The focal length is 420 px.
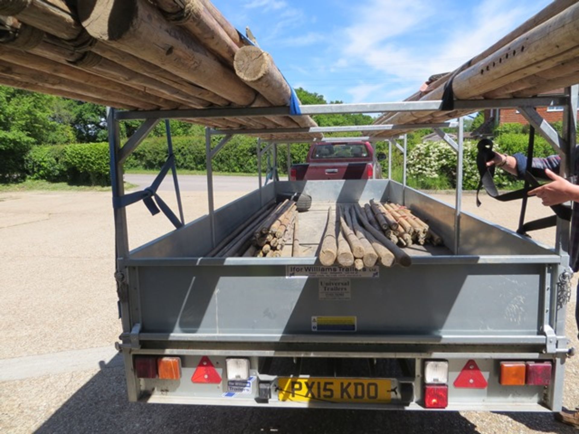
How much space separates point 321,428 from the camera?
3152 millimetres

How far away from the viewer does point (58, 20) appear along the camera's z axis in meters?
1.16

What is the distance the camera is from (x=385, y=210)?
5930mm

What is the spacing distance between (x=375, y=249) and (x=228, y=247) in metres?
2.12

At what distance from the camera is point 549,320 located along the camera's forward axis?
2.27 metres

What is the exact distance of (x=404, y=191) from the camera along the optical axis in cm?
666

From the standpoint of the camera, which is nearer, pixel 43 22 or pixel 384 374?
pixel 43 22

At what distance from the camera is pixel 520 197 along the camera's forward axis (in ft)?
8.68

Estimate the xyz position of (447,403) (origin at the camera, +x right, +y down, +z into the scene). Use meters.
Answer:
(0.87, 1.03, 2.34)

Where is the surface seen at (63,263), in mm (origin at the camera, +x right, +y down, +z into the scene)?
(-4289, 880, 8023)

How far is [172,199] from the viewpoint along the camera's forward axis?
59.9 feet

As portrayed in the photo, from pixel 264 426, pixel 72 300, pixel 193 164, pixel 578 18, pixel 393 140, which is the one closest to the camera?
pixel 578 18

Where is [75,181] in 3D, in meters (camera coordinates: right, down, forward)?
(-12.95, -2.12, 25.52)

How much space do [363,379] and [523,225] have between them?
1.49 meters

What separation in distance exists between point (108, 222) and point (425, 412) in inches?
435

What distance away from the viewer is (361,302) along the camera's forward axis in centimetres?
237

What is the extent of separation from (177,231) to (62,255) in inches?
254

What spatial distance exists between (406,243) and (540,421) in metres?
1.86

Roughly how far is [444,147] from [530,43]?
17381 mm

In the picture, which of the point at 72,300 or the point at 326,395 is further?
the point at 72,300

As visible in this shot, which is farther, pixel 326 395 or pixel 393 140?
pixel 393 140

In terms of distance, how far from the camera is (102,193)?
21766 millimetres

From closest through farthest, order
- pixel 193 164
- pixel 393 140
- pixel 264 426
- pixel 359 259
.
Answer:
1. pixel 359 259
2. pixel 264 426
3. pixel 393 140
4. pixel 193 164
